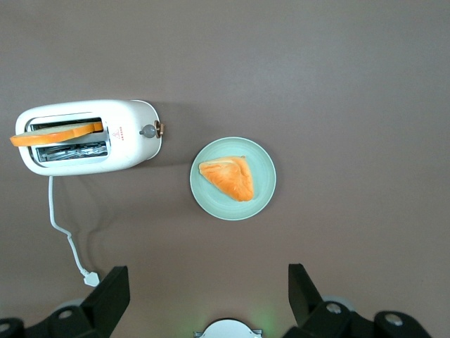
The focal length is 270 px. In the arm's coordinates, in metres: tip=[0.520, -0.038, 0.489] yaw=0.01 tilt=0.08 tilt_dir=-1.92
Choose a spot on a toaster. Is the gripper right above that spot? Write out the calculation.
Toaster: at (87, 137)
Spot straight below the gripper: (230, 150)
Offset right in the image ≈ -0.251 m
Offset up in the image ≈ 0.049 m
Image right, in the arm's axes = (cos(yaw), sin(yaw)) = (cos(0.01), sin(0.01)) = (1.000, 0.010)
Image up, in the arm's axes = (-sin(yaw), cos(yaw)) = (-0.010, 1.000)
Move = offset right · image right + offset up · image up = -0.251 · (1.000, 0.010) + 0.049 · (-0.010, 1.000) = (-0.251, 0.046) m
Goal = tip + move = (0.520, -0.038) + (-0.251, 0.046) = (0.269, 0.008) m
Length of the move = √((-0.251)² + 0.046²) = 0.255 m
Lined up (within 0.02 m)? 0.255 ≥ 0.02, so no
